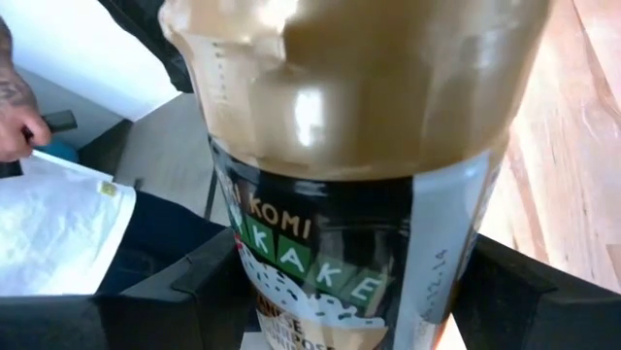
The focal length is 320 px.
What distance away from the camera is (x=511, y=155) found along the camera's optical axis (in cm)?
35.8

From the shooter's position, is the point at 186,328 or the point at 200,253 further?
the point at 200,253

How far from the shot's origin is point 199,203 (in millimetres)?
1952

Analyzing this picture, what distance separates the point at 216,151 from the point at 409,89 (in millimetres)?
39

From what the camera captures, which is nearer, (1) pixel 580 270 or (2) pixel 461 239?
(2) pixel 461 239

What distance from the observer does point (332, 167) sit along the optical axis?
5.3cm

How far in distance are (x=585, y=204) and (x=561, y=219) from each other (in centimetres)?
2.5

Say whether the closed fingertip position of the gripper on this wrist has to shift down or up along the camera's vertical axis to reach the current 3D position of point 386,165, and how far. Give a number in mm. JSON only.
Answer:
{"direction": "up", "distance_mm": 20}

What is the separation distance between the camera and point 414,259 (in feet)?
0.203

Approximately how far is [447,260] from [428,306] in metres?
0.013

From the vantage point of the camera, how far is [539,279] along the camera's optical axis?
63 millimetres

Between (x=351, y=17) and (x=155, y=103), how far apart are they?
10.890 ft

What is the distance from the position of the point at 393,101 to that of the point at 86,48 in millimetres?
3061

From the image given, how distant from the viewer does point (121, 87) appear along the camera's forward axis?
2716 millimetres

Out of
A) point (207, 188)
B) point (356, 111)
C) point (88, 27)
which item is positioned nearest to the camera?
point (356, 111)

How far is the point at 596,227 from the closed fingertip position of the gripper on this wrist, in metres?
0.311

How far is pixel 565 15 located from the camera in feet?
1.240

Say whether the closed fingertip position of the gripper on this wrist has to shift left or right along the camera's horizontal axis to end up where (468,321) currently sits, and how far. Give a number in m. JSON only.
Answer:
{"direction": "right", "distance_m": 0.029}

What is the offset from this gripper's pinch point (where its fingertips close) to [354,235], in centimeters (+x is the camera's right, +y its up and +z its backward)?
(-0.4, 0.8, 5.1)

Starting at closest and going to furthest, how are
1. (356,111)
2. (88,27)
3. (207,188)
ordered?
(356,111)
(207,188)
(88,27)

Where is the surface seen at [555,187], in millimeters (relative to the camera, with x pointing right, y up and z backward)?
(247, -10, -322)

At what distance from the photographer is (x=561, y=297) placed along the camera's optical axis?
0.186ft

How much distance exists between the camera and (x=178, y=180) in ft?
7.291

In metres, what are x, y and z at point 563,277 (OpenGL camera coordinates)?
(0.051, -0.021, -0.064)

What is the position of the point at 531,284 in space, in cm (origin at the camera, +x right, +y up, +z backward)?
(4.2, -2.1, -6.1)
